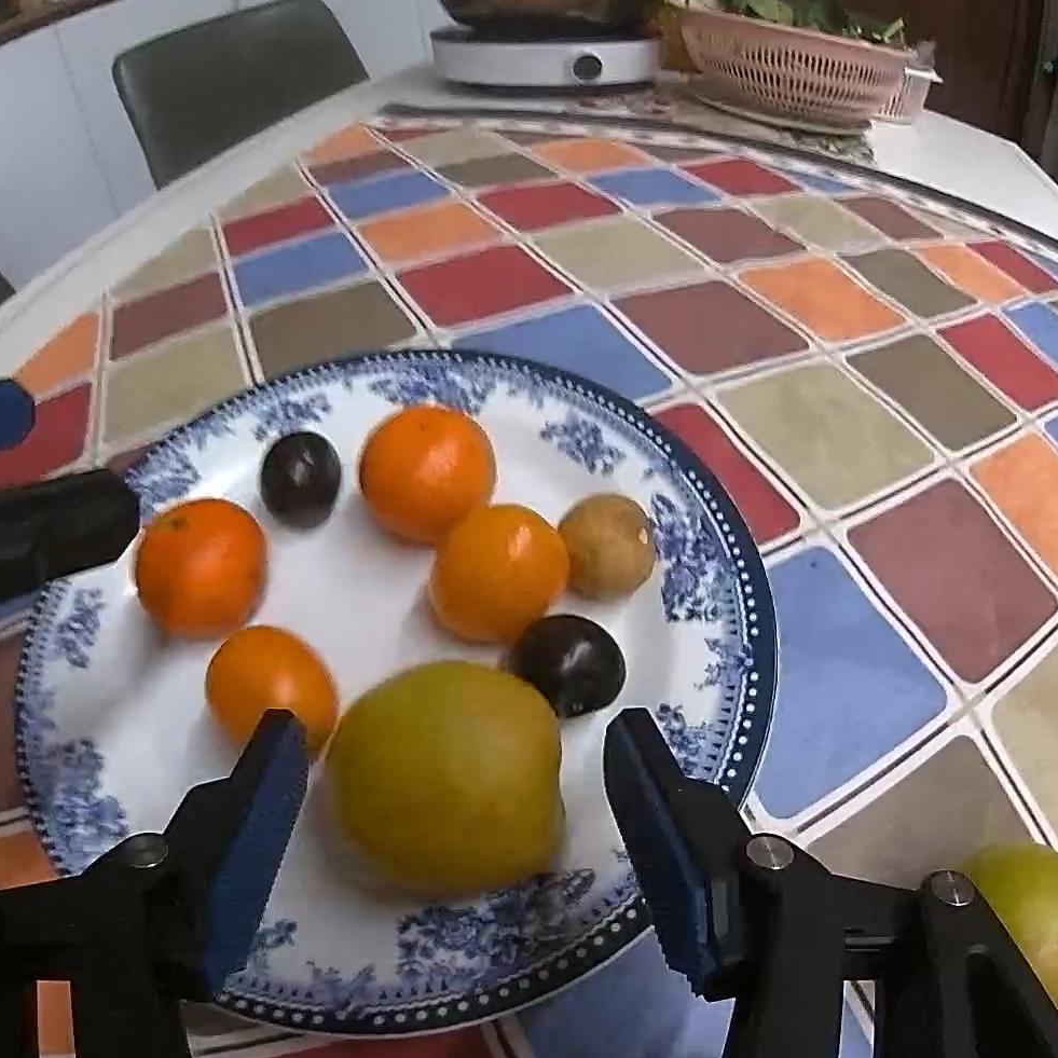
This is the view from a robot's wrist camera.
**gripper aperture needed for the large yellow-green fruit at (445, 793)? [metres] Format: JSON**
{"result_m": 0.044}

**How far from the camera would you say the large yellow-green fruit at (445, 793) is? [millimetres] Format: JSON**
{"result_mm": 111}

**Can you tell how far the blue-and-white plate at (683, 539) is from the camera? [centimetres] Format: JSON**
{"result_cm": 18.1}

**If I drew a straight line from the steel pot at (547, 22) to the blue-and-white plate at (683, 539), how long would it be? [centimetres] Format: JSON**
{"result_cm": 58.5}

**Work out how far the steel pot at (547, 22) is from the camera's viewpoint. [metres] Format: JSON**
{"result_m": 0.487}

